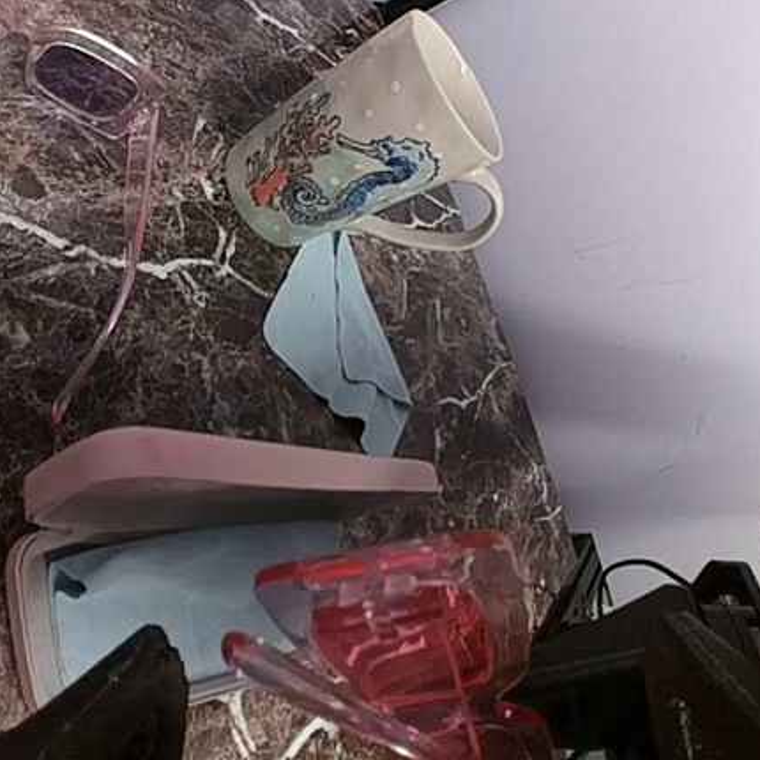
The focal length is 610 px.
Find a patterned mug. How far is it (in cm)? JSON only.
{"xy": [396, 122], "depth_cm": 27.7}
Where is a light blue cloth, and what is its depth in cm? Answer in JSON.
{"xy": [322, 327], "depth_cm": 36.6}
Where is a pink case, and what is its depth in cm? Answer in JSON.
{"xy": [126, 485], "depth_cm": 14.2}
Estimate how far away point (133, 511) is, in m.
0.172
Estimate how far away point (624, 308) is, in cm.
66.6
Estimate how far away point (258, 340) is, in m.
0.315
